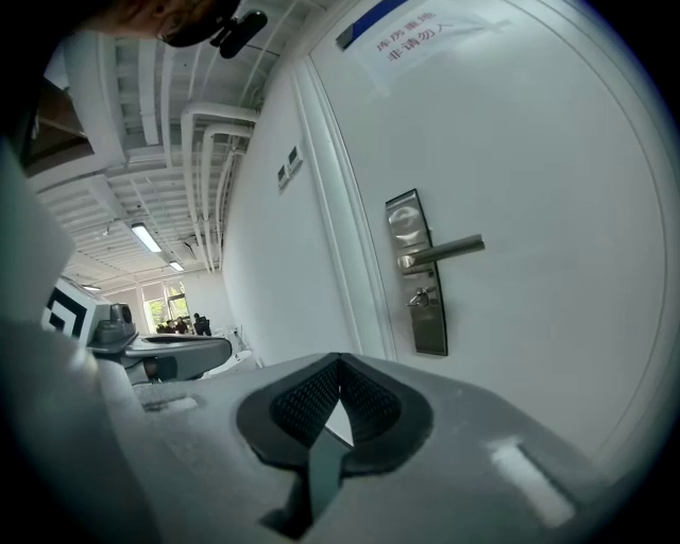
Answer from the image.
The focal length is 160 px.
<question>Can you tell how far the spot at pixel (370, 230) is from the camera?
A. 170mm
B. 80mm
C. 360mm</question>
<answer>C</answer>
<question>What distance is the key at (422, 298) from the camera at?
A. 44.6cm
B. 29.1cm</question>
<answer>B</answer>
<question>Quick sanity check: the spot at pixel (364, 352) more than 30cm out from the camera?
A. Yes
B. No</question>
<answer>A</answer>
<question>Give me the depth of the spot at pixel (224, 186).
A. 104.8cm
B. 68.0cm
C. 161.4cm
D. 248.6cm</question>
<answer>C</answer>
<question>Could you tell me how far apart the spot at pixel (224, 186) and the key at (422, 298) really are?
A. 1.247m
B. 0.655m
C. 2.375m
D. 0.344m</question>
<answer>C</answer>
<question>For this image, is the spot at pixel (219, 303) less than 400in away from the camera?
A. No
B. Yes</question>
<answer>B</answer>
